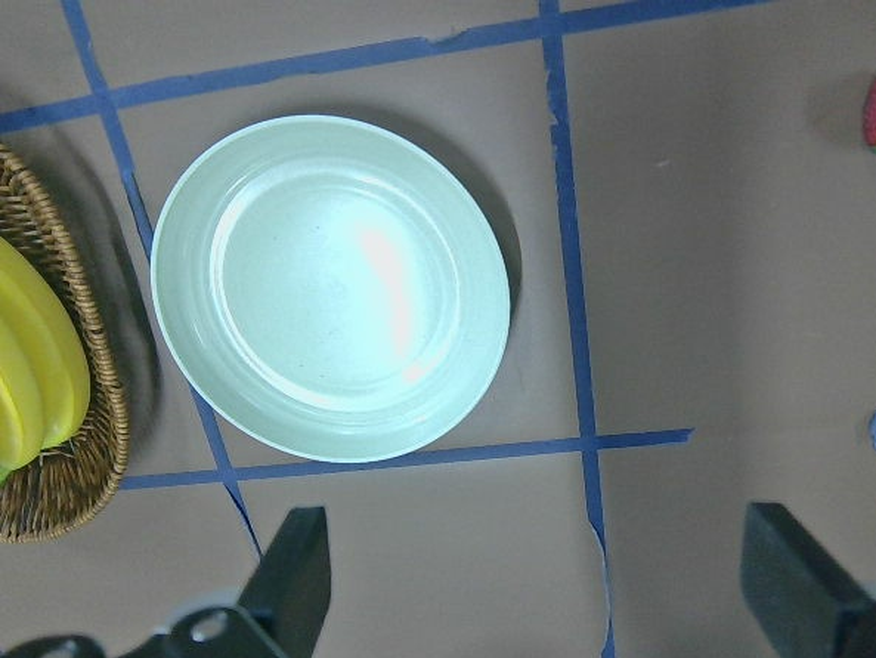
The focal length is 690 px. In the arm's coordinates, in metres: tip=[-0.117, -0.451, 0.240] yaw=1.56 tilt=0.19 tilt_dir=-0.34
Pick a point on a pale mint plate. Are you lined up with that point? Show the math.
Pale mint plate: pixel (330, 287)
Spot straight below the gripper: (540, 257)
Offset right in the picture ~ -0.118 m
Offset up in the picture ~ -0.015 m
Picture right, in the arm's axes = (cos(yaw), sin(yaw)) = (cos(1.56), sin(1.56)) = (0.011, 1.000)
Picture up, in the arm's axes = (-sin(yaw), cos(yaw)) = (-1.000, 0.011)
Move = offset right * picture right + offset up * picture up = -0.118 * (0.011, 1.000) + (-0.015) * (-1.000, 0.011) = (0.014, -0.118) m
Goal = tip + move = (-0.117, -0.451) + (0.014, -0.118) = (-0.103, -0.569) m
Distance to move = sqrt(0.014**2 + (-0.118)**2) = 0.119 m
Lined up (within 0.02 m)? 0.119 >= 0.02, so no
